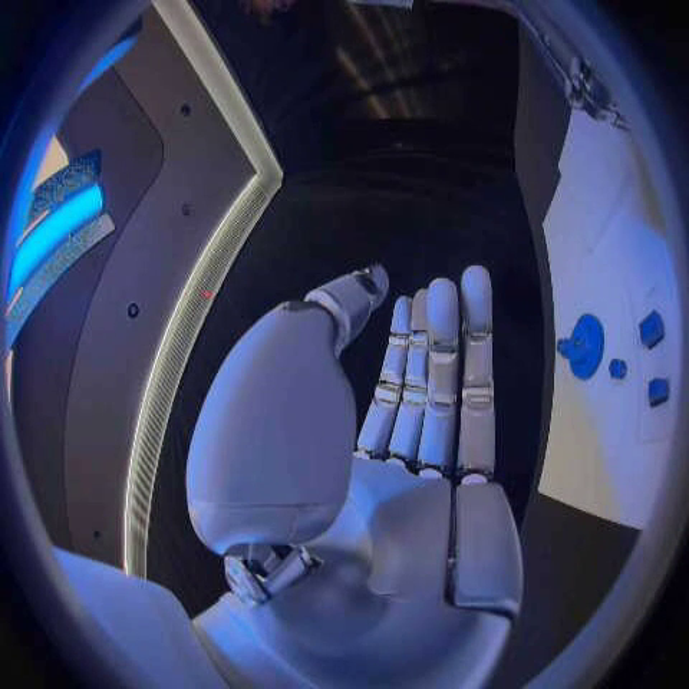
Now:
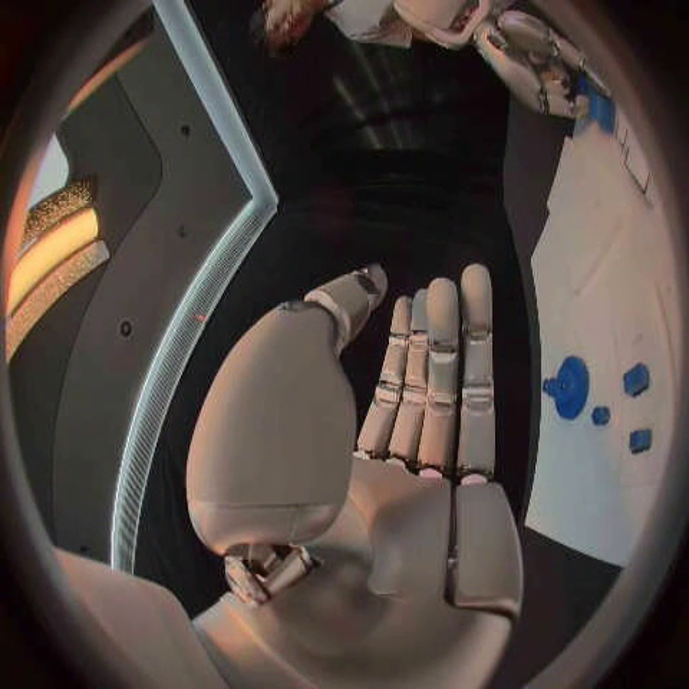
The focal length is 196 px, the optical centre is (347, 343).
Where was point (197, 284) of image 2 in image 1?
[203, 261]
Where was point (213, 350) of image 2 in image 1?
[220, 325]
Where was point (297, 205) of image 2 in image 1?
[303, 178]
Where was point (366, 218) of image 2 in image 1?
[374, 188]
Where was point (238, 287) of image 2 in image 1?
[245, 262]
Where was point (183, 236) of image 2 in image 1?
[186, 214]
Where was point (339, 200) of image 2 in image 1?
[345, 170]
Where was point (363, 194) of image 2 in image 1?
[370, 164]
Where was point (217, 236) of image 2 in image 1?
[222, 212]
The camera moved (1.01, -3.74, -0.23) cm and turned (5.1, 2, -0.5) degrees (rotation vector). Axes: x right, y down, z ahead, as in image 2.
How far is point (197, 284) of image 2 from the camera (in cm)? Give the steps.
In image 1: (203, 261)
Lens distortion: too large to triangulate
Depth ≈ 109.4 cm
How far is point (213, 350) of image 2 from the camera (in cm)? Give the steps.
In image 1: (220, 325)
Lens distortion: too large to triangulate
Depth ≈ 104.7 cm
